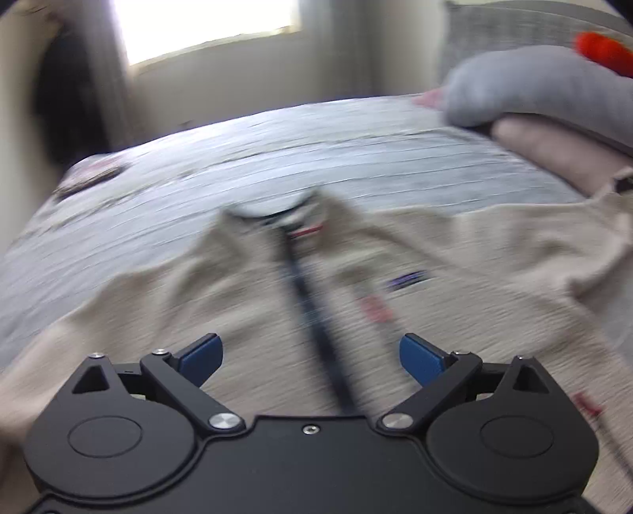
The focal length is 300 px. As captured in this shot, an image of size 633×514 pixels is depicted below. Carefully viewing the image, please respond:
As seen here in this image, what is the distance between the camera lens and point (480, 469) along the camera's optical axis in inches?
1.55

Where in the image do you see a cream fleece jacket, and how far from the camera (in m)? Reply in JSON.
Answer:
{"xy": [454, 253], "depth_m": 0.324}

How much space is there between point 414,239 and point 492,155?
1.617 feet

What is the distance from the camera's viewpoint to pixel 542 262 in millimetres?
298

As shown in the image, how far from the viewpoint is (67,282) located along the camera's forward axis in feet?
1.257

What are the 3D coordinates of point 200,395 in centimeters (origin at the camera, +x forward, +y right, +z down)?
(7.0, -3.0, 3.5)

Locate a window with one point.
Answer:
[206, 28]

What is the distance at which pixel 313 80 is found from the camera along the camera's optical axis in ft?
6.441

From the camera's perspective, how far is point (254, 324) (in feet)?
0.908

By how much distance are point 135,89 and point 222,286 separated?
6.764 ft

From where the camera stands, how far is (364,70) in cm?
188.0

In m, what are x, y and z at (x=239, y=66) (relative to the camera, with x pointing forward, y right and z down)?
(1.752, -0.519, -1.473)

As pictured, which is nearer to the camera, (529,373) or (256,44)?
(529,373)

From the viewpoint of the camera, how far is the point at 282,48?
1.749m

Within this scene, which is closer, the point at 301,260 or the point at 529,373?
the point at 529,373

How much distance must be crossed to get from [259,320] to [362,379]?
11.5 centimetres

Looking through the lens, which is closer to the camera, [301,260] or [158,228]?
[301,260]

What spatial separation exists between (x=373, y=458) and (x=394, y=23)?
2.499 meters

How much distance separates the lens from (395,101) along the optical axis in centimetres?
117.2
